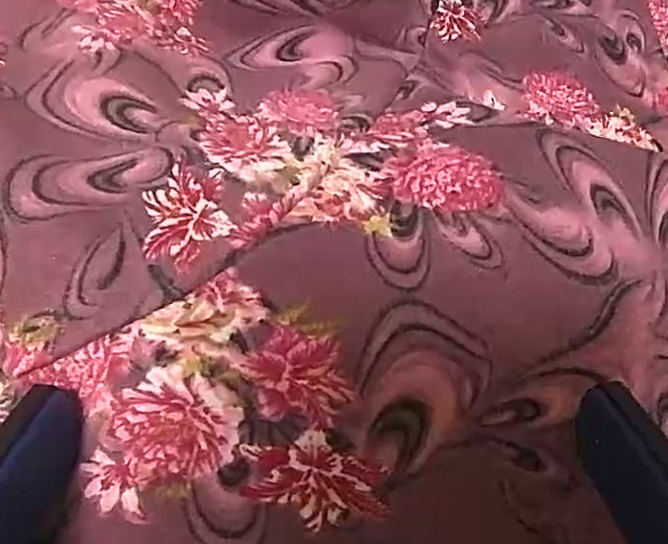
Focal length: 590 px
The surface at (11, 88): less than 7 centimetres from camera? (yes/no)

No.

